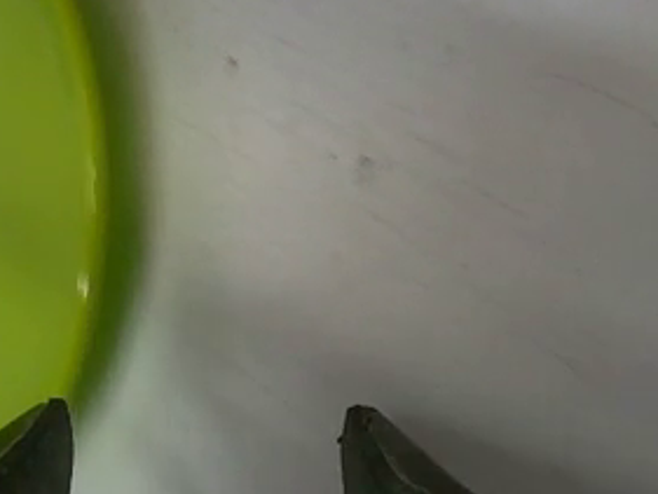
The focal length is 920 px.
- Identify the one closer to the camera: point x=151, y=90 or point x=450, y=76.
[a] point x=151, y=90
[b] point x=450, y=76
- b
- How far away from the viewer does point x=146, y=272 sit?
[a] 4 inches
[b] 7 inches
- b
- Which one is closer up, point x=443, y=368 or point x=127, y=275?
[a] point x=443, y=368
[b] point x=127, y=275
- a
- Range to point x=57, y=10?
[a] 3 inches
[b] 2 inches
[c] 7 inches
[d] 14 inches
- c
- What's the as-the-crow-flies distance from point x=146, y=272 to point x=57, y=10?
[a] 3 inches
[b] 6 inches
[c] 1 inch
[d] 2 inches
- d
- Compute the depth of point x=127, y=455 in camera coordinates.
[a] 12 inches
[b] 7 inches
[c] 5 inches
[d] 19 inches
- b
